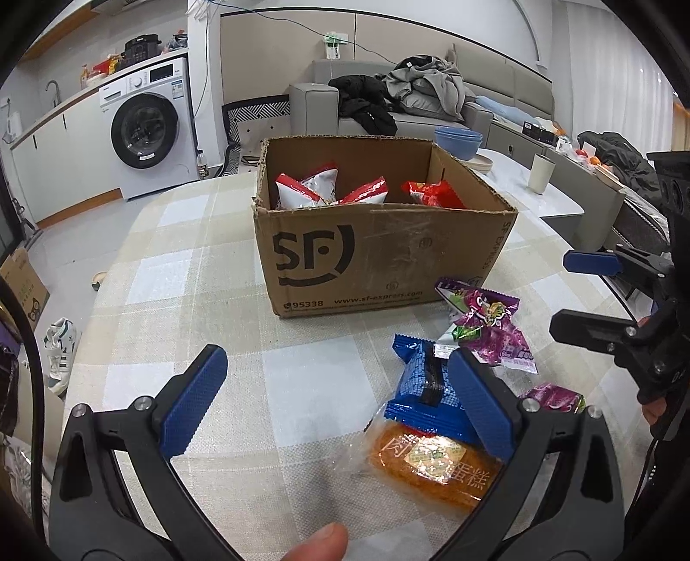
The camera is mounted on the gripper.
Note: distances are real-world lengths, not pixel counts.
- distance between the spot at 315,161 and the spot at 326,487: 14 inches
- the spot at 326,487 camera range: 6 inches
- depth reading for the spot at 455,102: 77 inches
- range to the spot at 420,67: 76 inches
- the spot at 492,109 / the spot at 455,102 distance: 26 inches
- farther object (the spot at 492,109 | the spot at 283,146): The spot at 492,109
